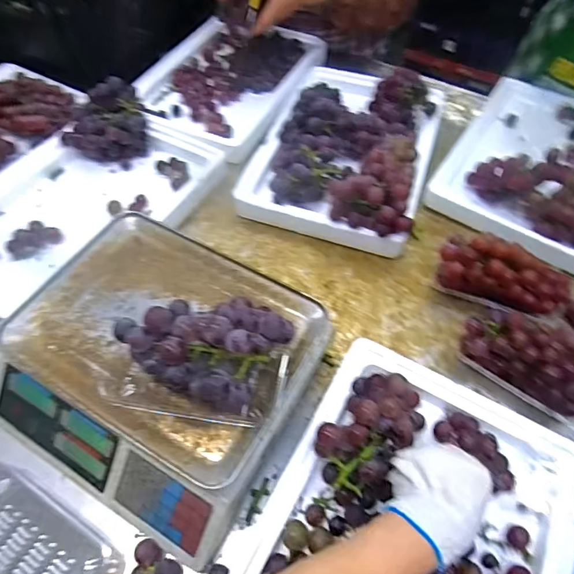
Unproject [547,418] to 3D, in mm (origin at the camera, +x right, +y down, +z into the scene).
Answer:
(351, 178, 574)

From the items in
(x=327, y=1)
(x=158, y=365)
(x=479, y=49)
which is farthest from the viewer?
(x=479, y=49)

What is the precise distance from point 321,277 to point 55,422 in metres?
0.412

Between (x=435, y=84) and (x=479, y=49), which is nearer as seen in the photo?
(x=435, y=84)

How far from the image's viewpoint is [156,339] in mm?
436

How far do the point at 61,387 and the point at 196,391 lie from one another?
15.7 centimetres

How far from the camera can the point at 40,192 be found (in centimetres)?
77.2

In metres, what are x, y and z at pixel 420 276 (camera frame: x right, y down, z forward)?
(0.220, -0.017, 0.700)

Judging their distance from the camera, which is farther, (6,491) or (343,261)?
(343,261)

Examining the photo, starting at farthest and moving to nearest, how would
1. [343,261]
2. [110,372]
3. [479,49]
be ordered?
[479,49], [343,261], [110,372]

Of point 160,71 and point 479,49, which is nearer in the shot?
point 160,71

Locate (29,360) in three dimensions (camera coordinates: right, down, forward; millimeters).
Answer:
(-288, 83, 478)

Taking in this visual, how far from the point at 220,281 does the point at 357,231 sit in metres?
0.258

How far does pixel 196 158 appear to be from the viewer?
0.814 metres

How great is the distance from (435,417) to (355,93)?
0.697 m

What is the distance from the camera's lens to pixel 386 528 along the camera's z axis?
13.83 inches

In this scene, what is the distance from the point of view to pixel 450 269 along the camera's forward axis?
0.631 metres

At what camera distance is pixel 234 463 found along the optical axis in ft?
1.349

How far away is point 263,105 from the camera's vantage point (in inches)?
36.87

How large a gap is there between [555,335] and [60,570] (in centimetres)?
65.8

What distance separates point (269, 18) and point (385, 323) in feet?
2.312

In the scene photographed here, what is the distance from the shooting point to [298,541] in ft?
1.481

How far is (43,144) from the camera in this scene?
2.677ft
